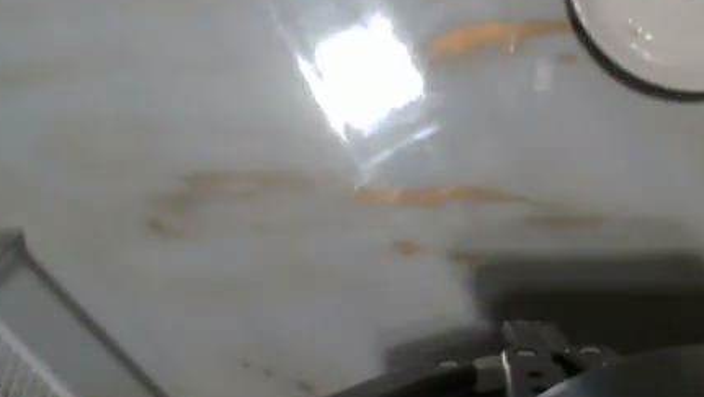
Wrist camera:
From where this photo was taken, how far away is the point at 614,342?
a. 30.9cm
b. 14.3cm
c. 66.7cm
a
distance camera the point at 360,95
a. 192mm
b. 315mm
b
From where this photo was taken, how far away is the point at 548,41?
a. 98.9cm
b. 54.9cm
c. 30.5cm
c
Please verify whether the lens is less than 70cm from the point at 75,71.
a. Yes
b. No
a
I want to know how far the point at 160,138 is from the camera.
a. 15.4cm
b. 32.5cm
b
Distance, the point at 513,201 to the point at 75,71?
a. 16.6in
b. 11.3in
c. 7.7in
c
